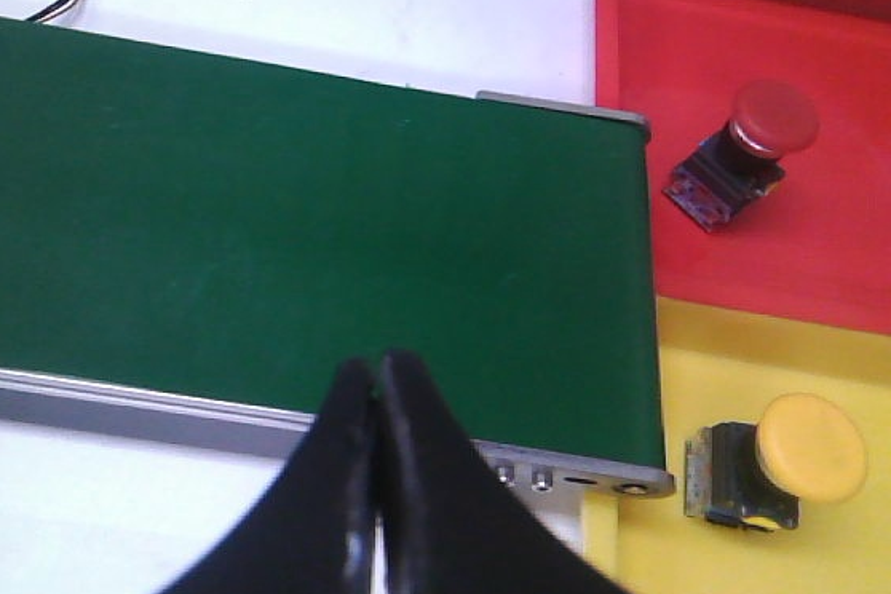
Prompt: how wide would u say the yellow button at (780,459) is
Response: I'd put it at 3.8 cm.

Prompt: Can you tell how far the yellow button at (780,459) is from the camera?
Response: The camera is 27.3 cm from the yellow button at (780,459).

